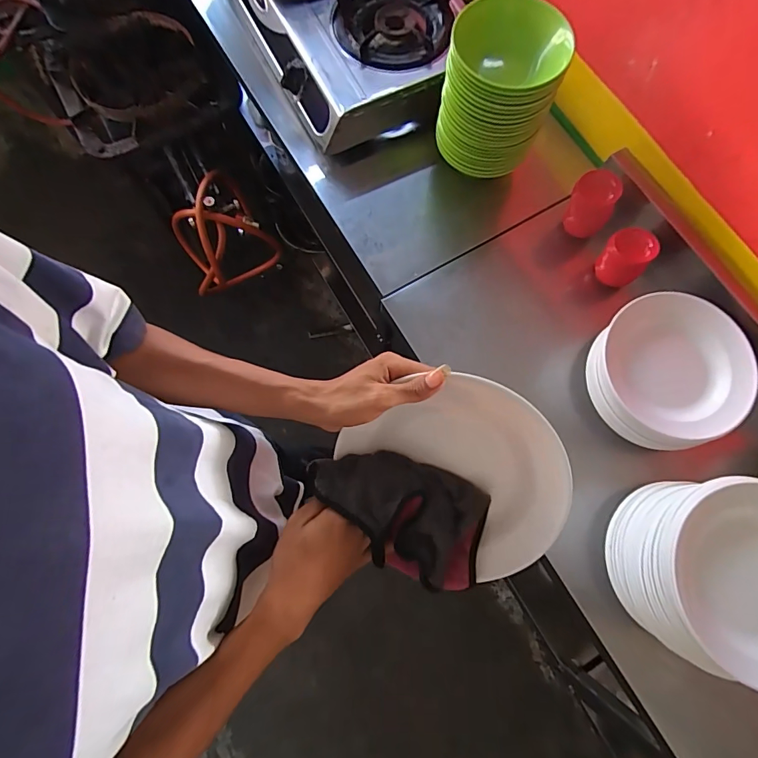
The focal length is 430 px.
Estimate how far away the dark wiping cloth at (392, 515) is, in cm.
43.4
